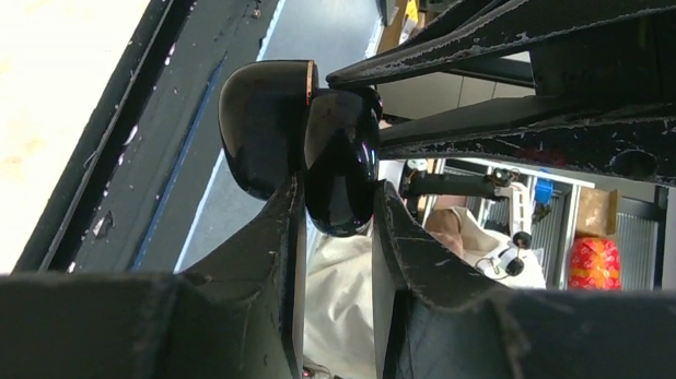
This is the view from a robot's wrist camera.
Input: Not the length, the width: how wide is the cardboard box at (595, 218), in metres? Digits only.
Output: 0.285
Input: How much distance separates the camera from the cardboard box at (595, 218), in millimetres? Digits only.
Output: 3641
